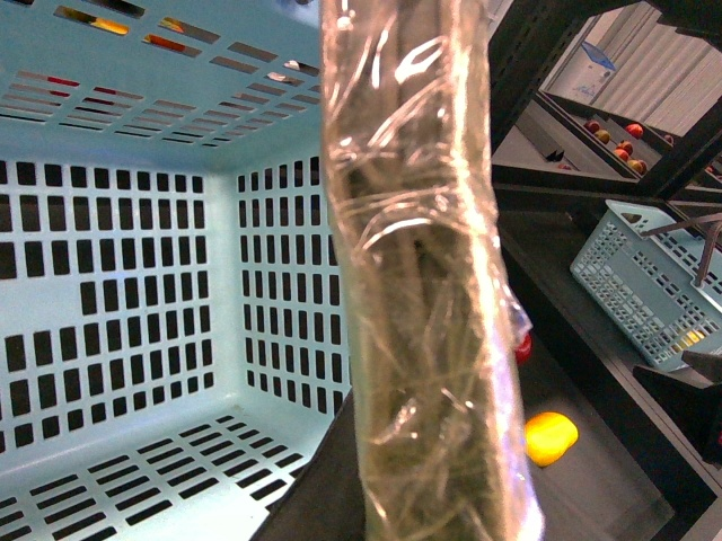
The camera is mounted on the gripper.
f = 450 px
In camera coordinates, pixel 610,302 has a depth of 1026 mm.
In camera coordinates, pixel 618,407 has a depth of 748 mm.
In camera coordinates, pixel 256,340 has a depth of 322 mm.
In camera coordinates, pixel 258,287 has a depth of 317 mm.
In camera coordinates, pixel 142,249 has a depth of 299 mm.
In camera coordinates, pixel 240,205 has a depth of 318 mm.
